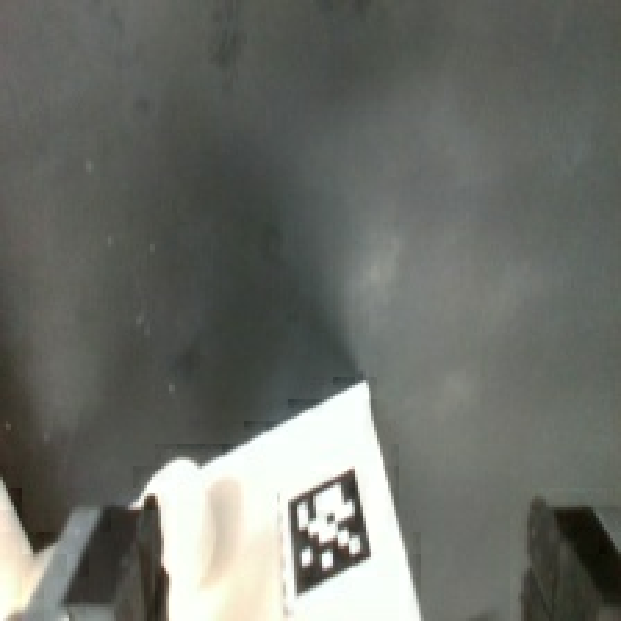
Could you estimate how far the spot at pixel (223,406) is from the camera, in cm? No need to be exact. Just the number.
14
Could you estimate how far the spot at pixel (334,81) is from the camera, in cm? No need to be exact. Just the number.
12
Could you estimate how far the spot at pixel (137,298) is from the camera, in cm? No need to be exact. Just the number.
13
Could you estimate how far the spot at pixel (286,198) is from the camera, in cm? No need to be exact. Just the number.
13
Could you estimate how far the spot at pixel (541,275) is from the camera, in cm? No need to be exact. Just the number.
15
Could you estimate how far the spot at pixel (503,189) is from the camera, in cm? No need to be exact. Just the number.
14
